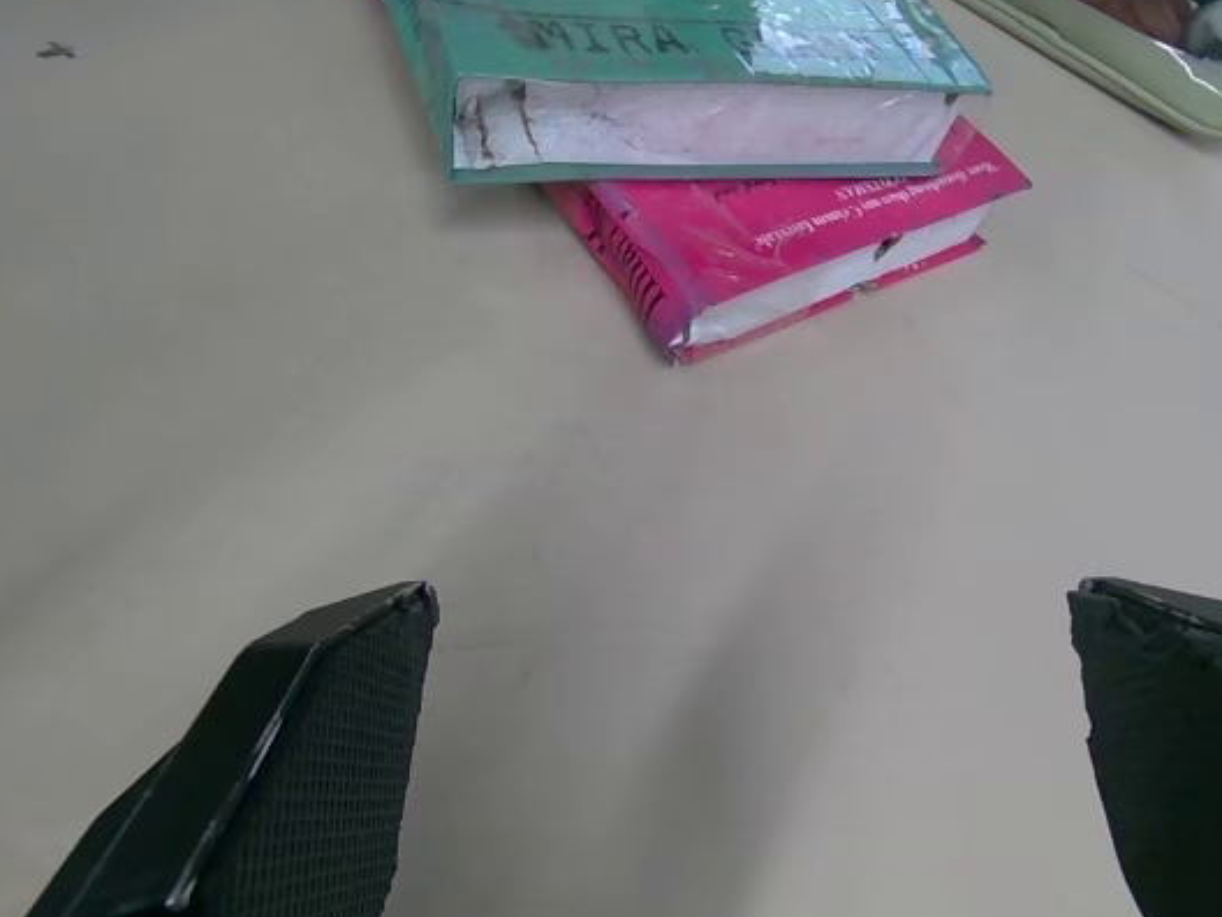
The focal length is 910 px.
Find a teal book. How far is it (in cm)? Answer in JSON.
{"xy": [558, 72], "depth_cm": 21.6}
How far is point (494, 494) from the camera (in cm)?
20.4
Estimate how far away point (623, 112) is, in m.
0.230
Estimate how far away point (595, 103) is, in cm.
22.5
